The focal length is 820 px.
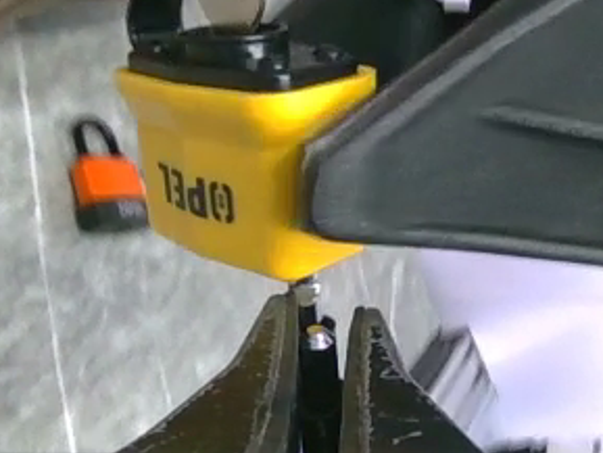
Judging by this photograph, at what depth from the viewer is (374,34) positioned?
0.629 feet

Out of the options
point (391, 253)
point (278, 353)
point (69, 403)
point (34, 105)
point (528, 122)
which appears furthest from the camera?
point (391, 253)

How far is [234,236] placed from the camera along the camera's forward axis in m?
0.146

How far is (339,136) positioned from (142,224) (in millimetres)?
380

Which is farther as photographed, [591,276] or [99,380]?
[591,276]

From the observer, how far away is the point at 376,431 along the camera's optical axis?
0.087 m

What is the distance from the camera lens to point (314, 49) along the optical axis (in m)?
0.146

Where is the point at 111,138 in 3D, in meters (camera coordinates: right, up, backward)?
(-0.115, 0.053, -0.509)

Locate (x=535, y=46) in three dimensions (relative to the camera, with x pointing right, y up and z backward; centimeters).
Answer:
(3.9, 3.0, -13.4)

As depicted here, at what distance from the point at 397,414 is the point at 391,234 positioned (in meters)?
0.043

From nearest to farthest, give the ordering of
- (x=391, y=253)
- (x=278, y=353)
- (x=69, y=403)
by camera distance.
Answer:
(x=278, y=353)
(x=69, y=403)
(x=391, y=253)

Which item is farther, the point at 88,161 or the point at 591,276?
the point at 591,276

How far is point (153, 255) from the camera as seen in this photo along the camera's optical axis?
52.2cm

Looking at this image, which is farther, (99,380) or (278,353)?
(99,380)

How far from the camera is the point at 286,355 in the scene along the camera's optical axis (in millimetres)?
113

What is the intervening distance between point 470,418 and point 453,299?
0.131 meters

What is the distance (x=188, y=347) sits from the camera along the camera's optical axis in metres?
0.523

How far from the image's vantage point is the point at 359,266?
746 mm

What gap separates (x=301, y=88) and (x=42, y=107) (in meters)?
0.376

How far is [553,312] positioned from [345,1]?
0.728 meters

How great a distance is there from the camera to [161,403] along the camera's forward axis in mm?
490

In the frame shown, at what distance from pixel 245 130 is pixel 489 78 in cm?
4.1

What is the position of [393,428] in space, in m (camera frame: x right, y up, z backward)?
(0.010, -0.022, -0.088)
